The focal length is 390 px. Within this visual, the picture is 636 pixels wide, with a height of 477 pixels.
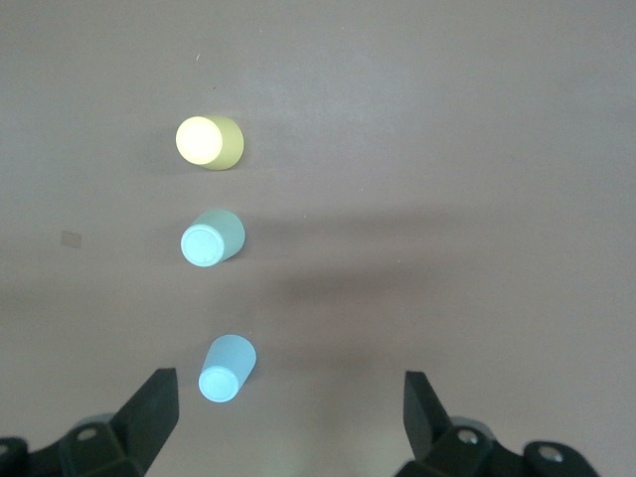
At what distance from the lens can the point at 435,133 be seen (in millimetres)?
533

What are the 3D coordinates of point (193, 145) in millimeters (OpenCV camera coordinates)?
(-153, -114, 462)

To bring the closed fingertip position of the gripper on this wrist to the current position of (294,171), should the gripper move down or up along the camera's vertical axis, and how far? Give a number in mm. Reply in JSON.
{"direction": "up", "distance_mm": 157}

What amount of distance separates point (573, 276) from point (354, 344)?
1.141 ft

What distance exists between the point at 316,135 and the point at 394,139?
10.8 centimetres

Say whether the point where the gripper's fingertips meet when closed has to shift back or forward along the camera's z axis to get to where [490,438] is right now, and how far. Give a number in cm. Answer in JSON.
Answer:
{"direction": "back", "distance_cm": 5.9}

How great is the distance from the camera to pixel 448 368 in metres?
0.610

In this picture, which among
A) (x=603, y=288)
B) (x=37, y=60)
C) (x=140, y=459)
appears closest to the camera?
(x=140, y=459)

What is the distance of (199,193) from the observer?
1.827ft

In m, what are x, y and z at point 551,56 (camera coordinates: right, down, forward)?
(0.308, -0.246, 0.509)

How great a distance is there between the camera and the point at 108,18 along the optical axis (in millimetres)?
507

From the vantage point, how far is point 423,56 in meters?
0.512

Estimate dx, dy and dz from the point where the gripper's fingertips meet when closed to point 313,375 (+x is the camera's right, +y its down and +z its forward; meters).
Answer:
(0.000, 0.157, 0.453)

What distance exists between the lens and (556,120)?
0.527m

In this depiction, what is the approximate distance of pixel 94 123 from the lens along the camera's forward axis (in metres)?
0.537

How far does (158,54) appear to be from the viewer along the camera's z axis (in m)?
0.516

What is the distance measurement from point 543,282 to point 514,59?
1.062 ft

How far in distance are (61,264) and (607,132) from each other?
0.819 meters

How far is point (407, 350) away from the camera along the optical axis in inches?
23.81

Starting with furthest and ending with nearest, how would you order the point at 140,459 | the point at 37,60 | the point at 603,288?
the point at 603,288
the point at 37,60
the point at 140,459

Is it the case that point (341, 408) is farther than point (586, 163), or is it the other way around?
point (341, 408)

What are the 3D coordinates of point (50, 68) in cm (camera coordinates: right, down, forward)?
(-37.0, -23.6, 52.2)

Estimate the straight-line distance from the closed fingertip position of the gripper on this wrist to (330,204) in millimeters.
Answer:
410

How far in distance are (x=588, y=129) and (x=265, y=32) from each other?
1.518ft

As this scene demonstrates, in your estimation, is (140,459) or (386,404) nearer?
(140,459)

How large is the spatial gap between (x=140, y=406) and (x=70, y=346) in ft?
2.003

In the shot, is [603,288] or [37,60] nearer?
[37,60]
